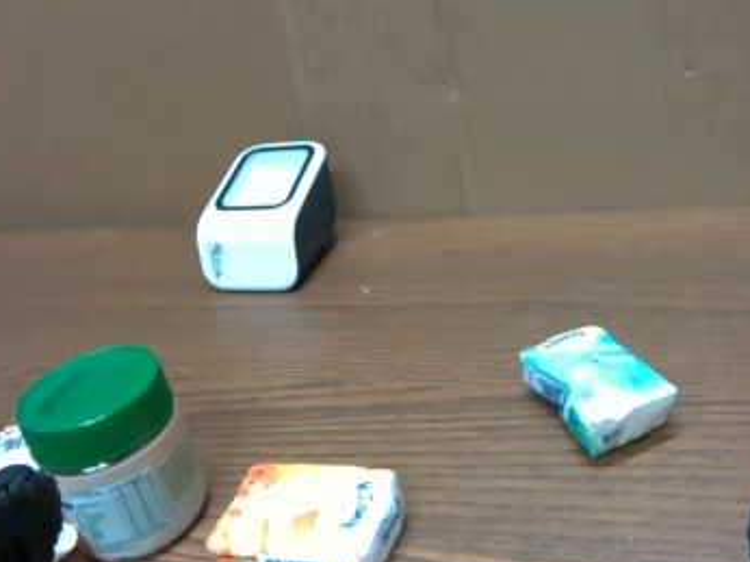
Operator: Is the packet at (x=610, y=393) beyond where the jaws end up after a 10 centimeters advance along their pointing direction? Write 1 for yes and 0 for no.
Robot: 1
Operator: So is the packet at (x=610, y=393) left of the fingers, or right of them?
Robot: I'd say right.
Operator: State the lateral offset of the green-lidded jar at (x=100, y=422) with respect to the gripper tips.
Robot: Something like 13.9 centimeters left.
Operator: The green-lidded jar at (x=100, y=422) — how far ahead of the fingertips along the approach axis?
Robot: It's 17.2 centimeters.
